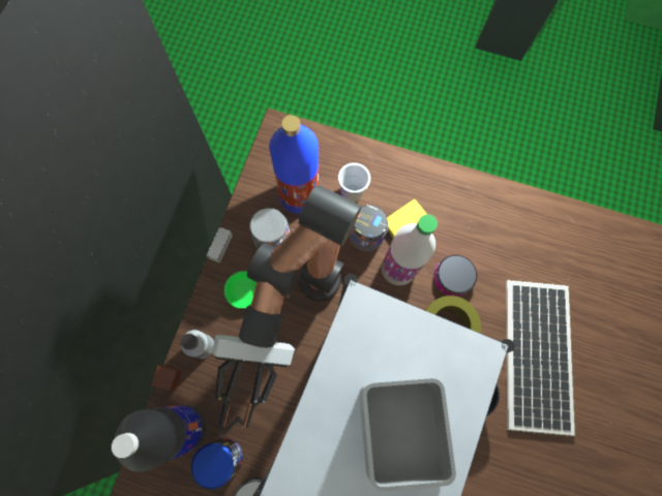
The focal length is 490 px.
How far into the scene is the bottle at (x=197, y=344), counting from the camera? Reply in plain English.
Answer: 911 millimetres from the camera.
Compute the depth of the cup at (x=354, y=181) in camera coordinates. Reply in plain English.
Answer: 1099 millimetres, roughly.
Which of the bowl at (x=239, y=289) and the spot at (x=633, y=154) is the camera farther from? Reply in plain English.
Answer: The farther one is the spot at (x=633, y=154).
